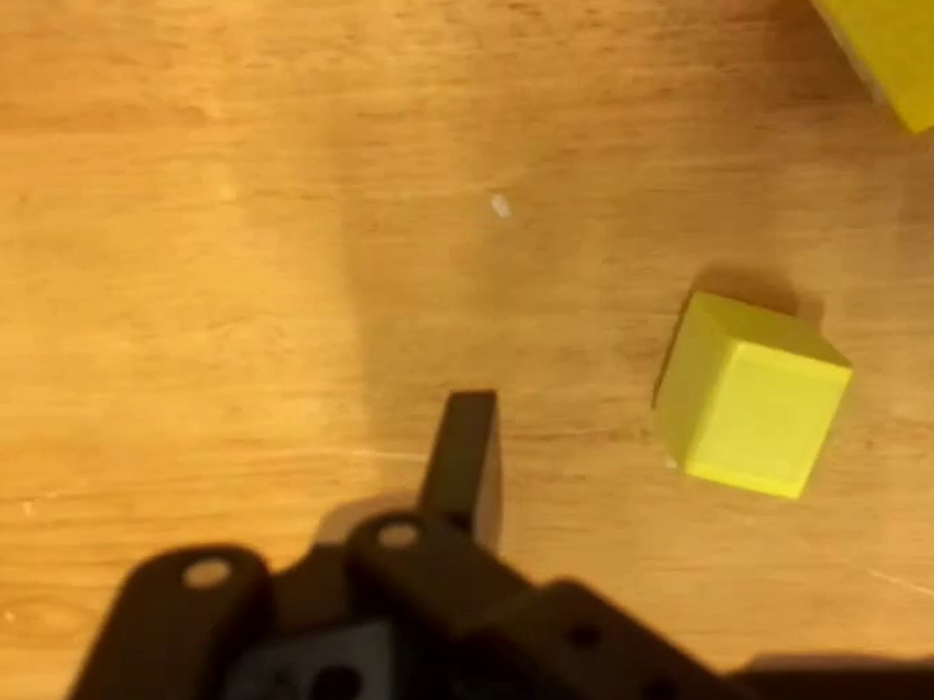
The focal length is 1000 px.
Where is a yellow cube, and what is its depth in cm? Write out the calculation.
Location: (765, 409)
Opposite edges: (720, 484), (777, 312)
Apparent span = √((777 − 720)² + (484 − 312)²) = 181 px
Actual span ≈ 4.2 cm
Depth = focal length × actual span ÷ apparent span = 1000 × 4.2 ÷ 181 = 23.2 cm
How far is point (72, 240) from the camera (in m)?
0.232
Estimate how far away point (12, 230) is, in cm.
23.1
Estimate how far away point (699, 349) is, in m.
0.223
